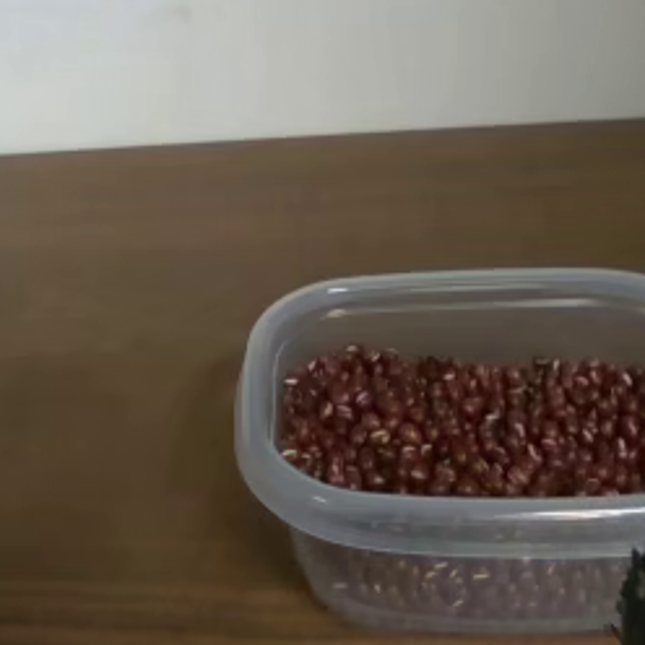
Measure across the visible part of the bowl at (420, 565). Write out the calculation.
Physical span ~ 12.0 cm
Edge pixels: (521, 271), (521, 630)
Span in the image = 630 - 271 = 359 px
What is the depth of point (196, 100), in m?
0.614
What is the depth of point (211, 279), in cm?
46.6
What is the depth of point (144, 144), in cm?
63.4
